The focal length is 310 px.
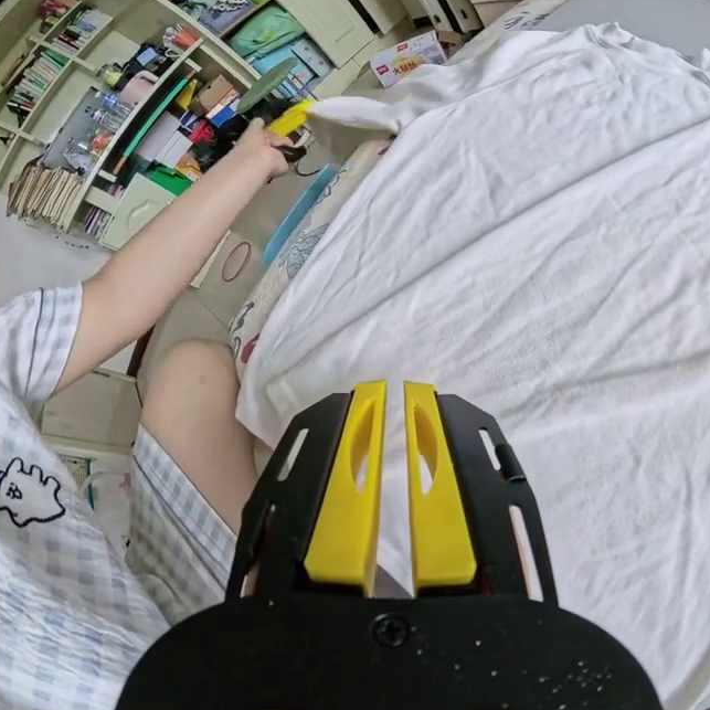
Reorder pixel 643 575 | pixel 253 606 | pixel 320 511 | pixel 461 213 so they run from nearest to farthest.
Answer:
pixel 253 606 < pixel 320 511 < pixel 643 575 < pixel 461 213

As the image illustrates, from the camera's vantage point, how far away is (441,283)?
26.6 cm

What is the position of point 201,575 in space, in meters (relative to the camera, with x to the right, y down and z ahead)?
(-0.197, 0.256, 0.296)

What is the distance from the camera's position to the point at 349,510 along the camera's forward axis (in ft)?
0.23

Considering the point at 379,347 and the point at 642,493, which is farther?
the point at 379,347

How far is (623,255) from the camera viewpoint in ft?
0.58

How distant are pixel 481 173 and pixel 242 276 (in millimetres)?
1680

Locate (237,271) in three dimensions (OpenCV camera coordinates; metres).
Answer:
(-0.703, -0.508, 1.804)

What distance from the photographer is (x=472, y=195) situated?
272mm

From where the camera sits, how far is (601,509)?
0.473 ft

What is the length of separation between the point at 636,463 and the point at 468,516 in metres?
0.17

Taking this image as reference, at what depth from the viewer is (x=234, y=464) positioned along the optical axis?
1.366 feet

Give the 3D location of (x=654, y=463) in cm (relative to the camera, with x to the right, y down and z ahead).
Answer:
(19.2, 6.4, 13.2)

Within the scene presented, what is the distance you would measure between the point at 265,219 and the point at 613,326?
2.00 m

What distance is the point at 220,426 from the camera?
42.5 cm

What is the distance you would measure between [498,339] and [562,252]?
0.299 ft

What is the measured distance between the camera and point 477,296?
0.24 metres

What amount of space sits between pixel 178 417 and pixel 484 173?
0.49m

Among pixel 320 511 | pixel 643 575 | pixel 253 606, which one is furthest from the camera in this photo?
pixel 643 575

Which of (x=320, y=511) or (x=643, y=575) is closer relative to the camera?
(x=320, y=511)

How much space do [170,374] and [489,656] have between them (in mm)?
527

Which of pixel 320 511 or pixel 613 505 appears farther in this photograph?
pixel 613 505

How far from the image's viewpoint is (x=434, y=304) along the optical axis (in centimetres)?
26.4
